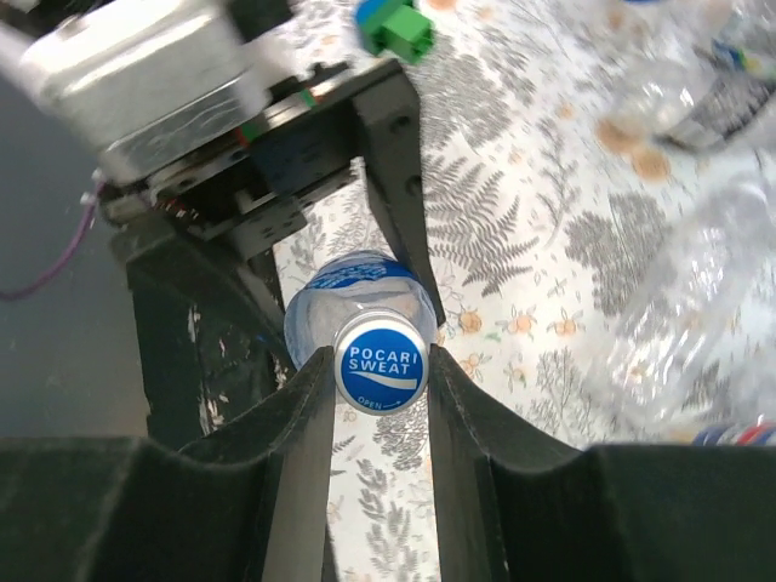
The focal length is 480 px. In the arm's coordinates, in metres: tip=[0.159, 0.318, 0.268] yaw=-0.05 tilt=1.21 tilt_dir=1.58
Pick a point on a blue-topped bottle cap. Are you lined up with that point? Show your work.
Blue-topped bottle cap: at (381, 352)
Spot straight below the gripper: (384, 357)
Gap right in the image ~ 0.001 m
Gap up in the image ~ -0.001 m
Image right, in the arm's axes = (cos(yaw), sin(yaw)) = (cos(-0.05), sin(-0.05)) = (0.999, -0.050)
Image up, in the arm's axes = (-sin(yaw), cos(yaw)) = (0.050, 0.999)
Move = gap right * image right + gap up * image up = 0.001 * (0.999, -0.050) + (-0.001) * (0.050, 0.999) = (0.001, -0.001) m
Goal = tip + move = (0.159, 0.318) + (0.001, -0.001) = (0.160, 0.317) m
Length of the move = sqrt(0.001**2 + (-0.001)**2) = 0.001 m
Lined up (within 0.02 m)? 0.001 < 0.02, so yes
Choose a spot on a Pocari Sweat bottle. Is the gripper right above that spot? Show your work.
Pocari Sweat bottle: at (367, 294)
Spot straight below the gripper: (384, 357)
Gap right in the image ~ -0.012 m
Gap up in the image ~ 0.032 m
Image right, in the arm's axes = (cos(yaw), sin(yaw)) = (cos(-0.05), sin(-0.05)) = (0.999, -0.050)
Image up, in the arm's axes = (-sin(yaw), cos(yaw)) = (0.050, 0.999)
Move = gap right * image right + gap up * image up = -0.012 * (0.999, -0.050) + 0.032 * (0.050, 0.999) = (-0.010, 0.033) m
Goal = tip + move = (0.159, 0.318) + (-0.010, 0.033) = (0.149, 0.351) m
Length of the move = sqrt((-0.010)**2 + 0.033**2) = 0.034 m
Lined up (within 0.02 m)? 0.034 >= 0.02, so no
